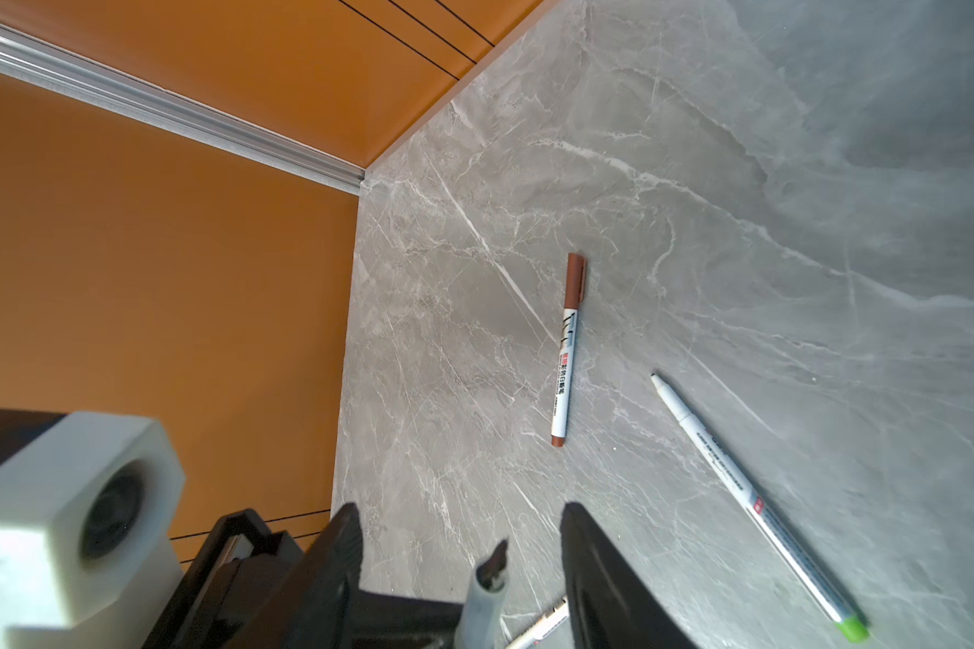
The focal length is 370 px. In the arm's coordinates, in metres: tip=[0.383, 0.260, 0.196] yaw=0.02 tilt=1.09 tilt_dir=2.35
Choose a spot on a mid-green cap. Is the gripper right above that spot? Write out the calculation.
Mid-green cap: pixel (852, 627)
Going straight down, the gripper lands at: (721, 465)
Offset right in the image: about 0.039 m
Offset up in the image: about -0.056 m
Image right, in the arm's axes = (cos(yaw), sin(yaw)) = (cos(0.02), sin(0.02)) = (1.000, 0.020)
Image up, in the arm's axes = (-sin(yaw), cos(yaw)) = (-0.020, 1.000)
Move = offset right * image right + offset up * image up = 0.039 * (1.000, 0.020) + (-0.056) * (-0.020, 1.000) = (0.040, -0.055) m
Goal = tip + move = (0.383, 0.260) + (0.040, -0.055) = (0.423, 0.205) m
Distance to move = sqrt(0.040^2 + (-0.055)^2) = 0.068 m
Lined up (within 0.02 m)? 0.068 >= 0.02, so no
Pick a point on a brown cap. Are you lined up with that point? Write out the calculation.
Brown cap: pixel (576, 261)
Going straight down, the gripper lands at: (721, 465)
Offset right in the image: about -0.079 m
Offset up in the image: about 0.131 m
Image right, in the arm's axes = (cos(yaw), sin(yaw)) = (cos(0.02), sin(0.02)) = (1.000, 0.020)
Image up, in the arm's axes = (-sin(yaw), cos(yaw)) = (-0.020, 1.000)
Move = offset right * image right + offset up * image up = -0.079 * (1.000, 0.020) + 0.131 * (-0.020, 1.000) = (-0.082, 0.129) m
Goal = tip + move = (0.383, 0.260) + (-0.082, 0.129) = (0.301, 0.389) m
Distance to move = sqrt((-0.082)^2 + 0.129^2) = 0.153 m
Lined up (within 0.02 m)? 0.153 >= 0.02, so no
